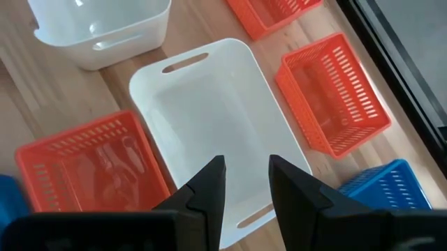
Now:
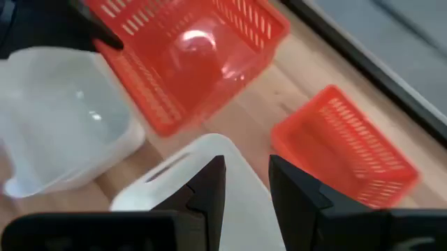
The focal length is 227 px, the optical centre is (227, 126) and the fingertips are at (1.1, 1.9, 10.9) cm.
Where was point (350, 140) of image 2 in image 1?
[340, 88]
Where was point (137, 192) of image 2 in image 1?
[151, 79]
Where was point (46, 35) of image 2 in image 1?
out of view
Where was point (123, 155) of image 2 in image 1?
[142, 48]
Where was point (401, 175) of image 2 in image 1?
[373, 123]
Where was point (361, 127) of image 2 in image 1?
[353, 76]
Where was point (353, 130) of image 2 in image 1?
[345, 78]
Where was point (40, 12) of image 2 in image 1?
out of view
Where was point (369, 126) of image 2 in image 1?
[362, 75]
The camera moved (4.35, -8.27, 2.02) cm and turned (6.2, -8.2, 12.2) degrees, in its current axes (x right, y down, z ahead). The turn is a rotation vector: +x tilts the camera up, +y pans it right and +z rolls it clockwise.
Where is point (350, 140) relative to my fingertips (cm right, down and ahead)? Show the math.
Same point in image 1: (340, 88)
Lens distortion: small
Corrected for the turn = (340, 88) rotated by (-6.2, 8.2, -12.2) degrees = (372, 83)
Disparity in y = 83 − 140 = -57 px
Pixels from centre = 83 − 126 = -43 px
Depth = (focal length × move down − pixels from centre × move ahead) ÷ disparity = (227 × (-8.27) − (-43) × 2.02) ÷ (-57) = (-1877.29 − (-86.86)) ÷ (-57) = -1790.43 ÷ (-57) = 31.4 cm
Right of the camera ≈ 17.3 cm
Down from the camera ≈ 1.9 cm
From the fingertips = (right, down, depth) − fingertips = (17.3, 1.9, 31.4) − (1.1, 1.9, 10.9) = (16.2, 0.0, 20.5) cm
If I closed now, would that point be between the fingertips? no
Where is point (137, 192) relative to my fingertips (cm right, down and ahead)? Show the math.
Same point in image 1: (151, 79)
Lens distortion: small
Corrected for the turn = (151, 79) rotated by (-6.2, 8.2, -12.2) degrees = (181, 118)
Disparity in y = 118 − 192 = -74 px
Pixels from centre = 118 − 126 = -8 px
Depth = (focal length × move down − pixels from centre × move ahead) ÷ disparity = (227 × (-8.27) − (-8) × 2.02) ÷ (-74) = (-1877.29 − (-16.16)) ÷ (-74) = -1861.13 ÷ (-74) = 25.2 cm
Right of the camera = (x − centre x) × depth ÷ focal length = (137 − 227) × 25.2 ÷ 227 = -10.0 cm
Down from the camera = (y − centre y) × depth ÷ focal length = (192 − 126) × 25.2 ÷ 227 = 7.3 cm
From the fingertips = (right, down, depth) − fingertips = (-10.0, 7.3, 25.2) − (1.1, 1.9, 10.9) = (-11.1, 5.4, 14.3) cm
If I closed now, would that point be between the fingertips? no
